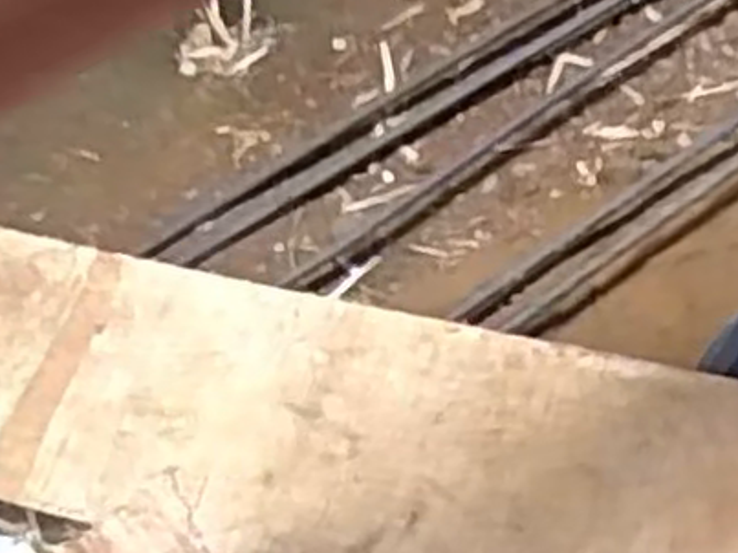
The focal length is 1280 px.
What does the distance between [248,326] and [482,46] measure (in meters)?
0.207

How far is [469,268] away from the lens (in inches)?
25.78

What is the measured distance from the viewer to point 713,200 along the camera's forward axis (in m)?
0.632

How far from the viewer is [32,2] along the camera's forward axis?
0.219 metres

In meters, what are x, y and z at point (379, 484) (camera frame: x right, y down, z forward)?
(0.005, 0.092, 0.563)

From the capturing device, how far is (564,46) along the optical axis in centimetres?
70.0

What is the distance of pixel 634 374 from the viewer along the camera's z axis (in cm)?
54.4

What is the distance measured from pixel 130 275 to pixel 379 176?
14.0 centimetres

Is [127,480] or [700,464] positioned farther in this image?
[127,480]

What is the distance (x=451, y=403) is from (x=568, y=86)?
213mm

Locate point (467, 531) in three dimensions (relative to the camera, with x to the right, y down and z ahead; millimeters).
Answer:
(42, 109, 540)

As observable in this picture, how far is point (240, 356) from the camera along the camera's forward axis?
614 mm

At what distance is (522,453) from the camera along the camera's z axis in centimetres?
54.6

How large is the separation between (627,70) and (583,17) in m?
0.038

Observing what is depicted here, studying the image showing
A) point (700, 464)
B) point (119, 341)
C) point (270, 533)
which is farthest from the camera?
point (119, 341)

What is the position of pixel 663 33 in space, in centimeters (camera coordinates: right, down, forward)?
(16.0, -13.1, 69.4)

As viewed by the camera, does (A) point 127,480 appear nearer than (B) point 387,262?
Yes

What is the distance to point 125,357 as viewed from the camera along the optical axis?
636 mm

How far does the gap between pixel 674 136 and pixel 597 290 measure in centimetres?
10.5

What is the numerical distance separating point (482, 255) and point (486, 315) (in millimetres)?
42

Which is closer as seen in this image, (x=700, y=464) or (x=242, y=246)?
(x=700, y=464)

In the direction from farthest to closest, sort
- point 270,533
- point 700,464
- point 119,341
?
point 119,341 → point 270,533 → point 700,464

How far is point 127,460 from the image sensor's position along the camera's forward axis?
0.610m
